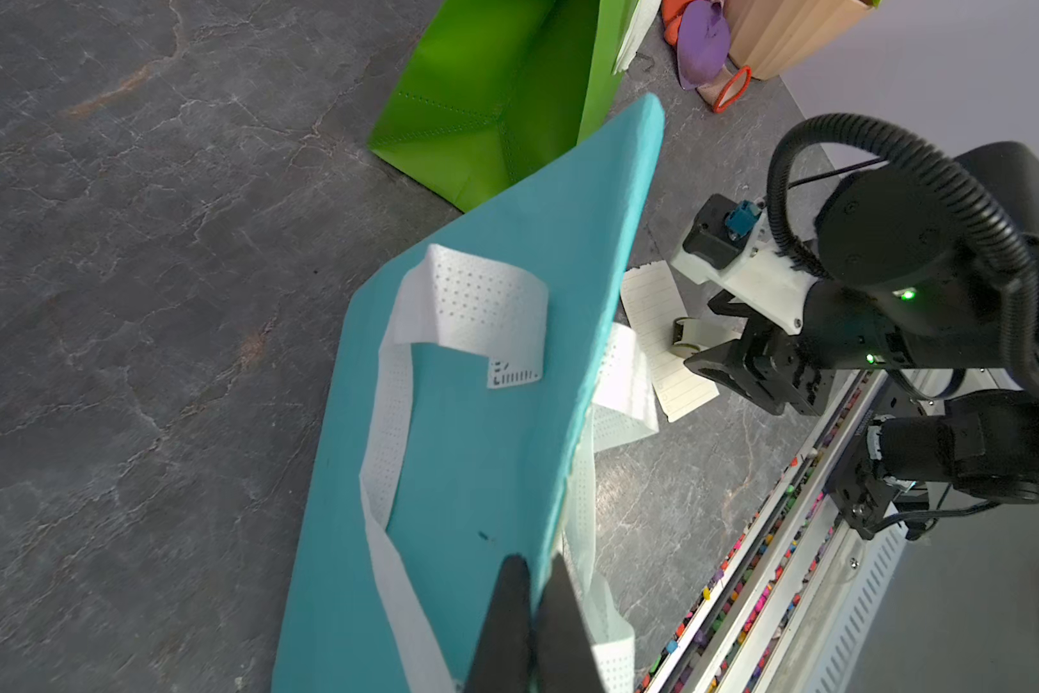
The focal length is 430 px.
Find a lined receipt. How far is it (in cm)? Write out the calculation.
Position in the image: (651, 299)
Edges: (637, 268), (694, 409)
Size in the image = sqrt((694 - 637)^2 + (409 - 268)^2) = 152 px
Real size ≈ 13.3 cm
Depth = focal length * real size / size in the image = 430 * 13.3 / 152 = 37.6 cm
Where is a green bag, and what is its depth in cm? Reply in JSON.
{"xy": [510, 80], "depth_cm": 27.1}
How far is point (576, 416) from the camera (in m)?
0.090
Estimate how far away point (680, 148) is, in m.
0.468
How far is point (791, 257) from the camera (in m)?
0.229
